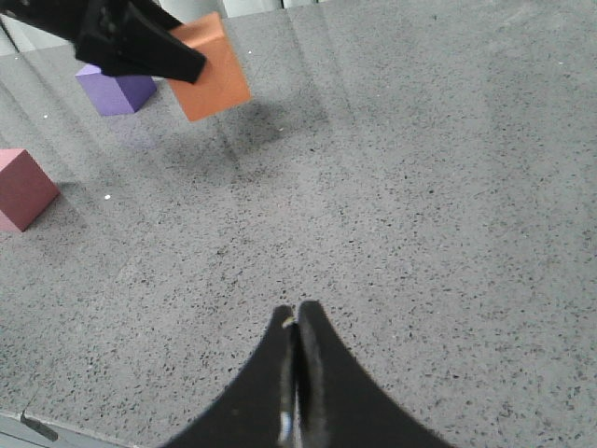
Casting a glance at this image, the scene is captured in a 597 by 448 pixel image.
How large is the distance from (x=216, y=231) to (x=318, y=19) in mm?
403

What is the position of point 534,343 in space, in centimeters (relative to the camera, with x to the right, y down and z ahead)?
(12.6, 6.8, 24.4)

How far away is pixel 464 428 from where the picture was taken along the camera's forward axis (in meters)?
0.224

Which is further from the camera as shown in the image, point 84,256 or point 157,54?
point 84,256

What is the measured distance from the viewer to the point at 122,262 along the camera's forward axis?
1.261 feet

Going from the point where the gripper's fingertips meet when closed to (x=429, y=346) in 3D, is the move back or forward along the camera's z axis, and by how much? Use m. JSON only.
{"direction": "forward", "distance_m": 0.142}

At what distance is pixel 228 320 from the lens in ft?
1.019

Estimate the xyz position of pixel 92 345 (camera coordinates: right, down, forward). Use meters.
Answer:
(-0.143, 0.094, 0.328)

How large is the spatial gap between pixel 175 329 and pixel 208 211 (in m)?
0.118

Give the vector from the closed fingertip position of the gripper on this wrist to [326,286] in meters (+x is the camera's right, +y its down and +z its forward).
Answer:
(0.018, 0.017, 0.192)

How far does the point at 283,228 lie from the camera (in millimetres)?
360

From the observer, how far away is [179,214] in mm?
411

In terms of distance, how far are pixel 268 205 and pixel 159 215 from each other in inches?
4.18

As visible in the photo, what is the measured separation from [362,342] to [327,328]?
18.4cm

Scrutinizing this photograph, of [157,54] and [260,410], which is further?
[157,54]

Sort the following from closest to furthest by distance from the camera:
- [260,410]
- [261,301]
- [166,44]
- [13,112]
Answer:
[260,410] → [261,301] → [166,44] → [13,112]

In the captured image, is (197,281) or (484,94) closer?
(197,281)

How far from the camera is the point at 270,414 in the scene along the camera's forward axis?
68mm

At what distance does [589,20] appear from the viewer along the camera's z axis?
456 millimetres

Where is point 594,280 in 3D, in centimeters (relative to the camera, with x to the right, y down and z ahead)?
(16.8, 3.8, 26.0)

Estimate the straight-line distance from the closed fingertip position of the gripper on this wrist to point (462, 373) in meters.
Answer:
0.161

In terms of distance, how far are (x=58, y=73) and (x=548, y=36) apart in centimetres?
73.4

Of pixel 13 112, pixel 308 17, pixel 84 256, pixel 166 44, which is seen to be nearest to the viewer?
pixel 166 44

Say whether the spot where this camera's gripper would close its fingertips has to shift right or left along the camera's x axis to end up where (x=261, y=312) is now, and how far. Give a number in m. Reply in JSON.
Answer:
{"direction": "left", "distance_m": 0.026}

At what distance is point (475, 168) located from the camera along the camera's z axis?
0.350 metres

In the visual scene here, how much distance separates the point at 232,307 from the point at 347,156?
0.170 meters

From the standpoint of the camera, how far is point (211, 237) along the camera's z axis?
37.7 centimetres
